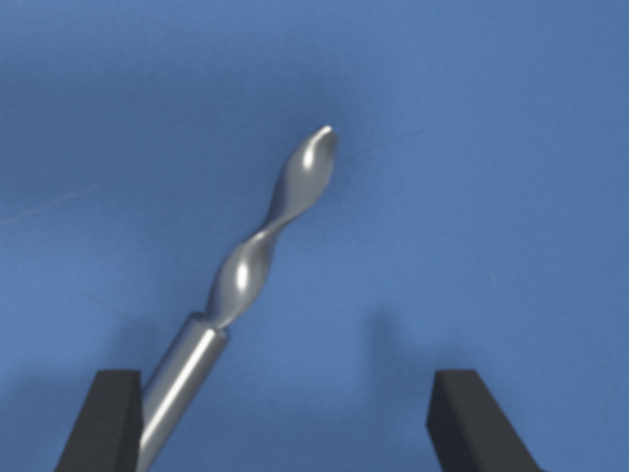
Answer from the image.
Which of the two, the point at [376, 236] or the point at [89, 46], is further from the camera? Tell me briefly. I'd go with the point at [376, 236].
Which object lies further away from the lens, the point at [167, 333] or the point at [558, 158]? Tell me briefly. The point at [558, 158], it's more distant.
How far is the point at [558, 158] located from the point at [167, 333]? Tell me briefly. Somewhere around 11.4 cm.
Give me the depth of the point at [250, 57]. Tell me briefly. Close to 14.9 cm.
Compare the depth of the point at [41, 115] and the point at [493, 174]. Which is farther? Tell me briefly. The point at [493, 174] is farther.
